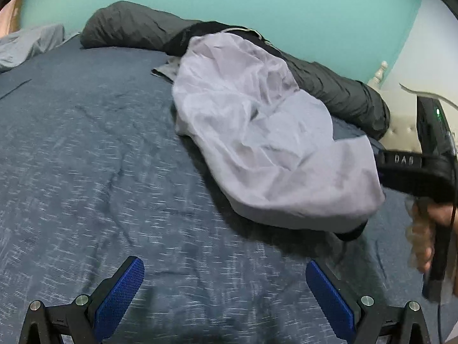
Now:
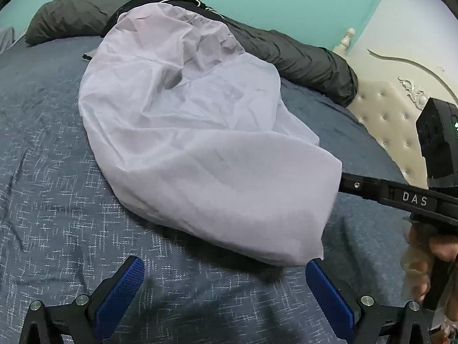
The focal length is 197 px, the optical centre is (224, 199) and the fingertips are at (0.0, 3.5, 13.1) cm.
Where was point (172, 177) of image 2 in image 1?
[288, 198]
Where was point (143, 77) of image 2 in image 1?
[238, 109]
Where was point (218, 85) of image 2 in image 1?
[289, 121]
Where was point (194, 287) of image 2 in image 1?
[285, 281]
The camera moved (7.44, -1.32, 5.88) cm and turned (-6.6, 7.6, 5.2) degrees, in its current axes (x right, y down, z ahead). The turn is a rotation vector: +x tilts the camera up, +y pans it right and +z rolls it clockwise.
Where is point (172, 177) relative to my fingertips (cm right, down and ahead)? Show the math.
In image 1: (288, 198)
Lens distortion: small
Without the rotation = (288, 198) rotated by (6.6, -7.6, -5.2) degrees = (259, 171)
Disparity in x = 259 - 172 = 87 px
Pixels from centre = 259 - 224 = 35 px
Depth = (focal length * move right - pixels from centre * move ahead) / disparity = (197 * 7.44 - 35 * 5.88) / 87 = (1465.68 - 205.8) / 87 = 1259.88 / 87 = 14.5 cm
Right of the camera ~ -4.0 cm
Down from the camera ~ -1.7 cm
Offset = (right, down, depth) - fingertips = (-4.0, -1.7, 14.5) - (0.0, 3.5, 13.1) = (-4.0, -5.2, 1.4) cm
Is that point where the fingertips would close? no
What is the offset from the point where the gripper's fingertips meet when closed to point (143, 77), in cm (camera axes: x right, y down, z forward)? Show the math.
In image 1: (238, 109)
Lens distortion: too large to triangulate
Estimated depth ~ 19.3 cm
Right of the camera ~ -10.0 cm
Down from the camera ~ -15.0 cm
Offset = (right, down, depth) - fingertips = (-10.0, -15.0, 19.3) - (0.0, 3.5, 13.1) = (-10.0, -18.5, 6.2) cm
Is that point where the fingertips would close? no
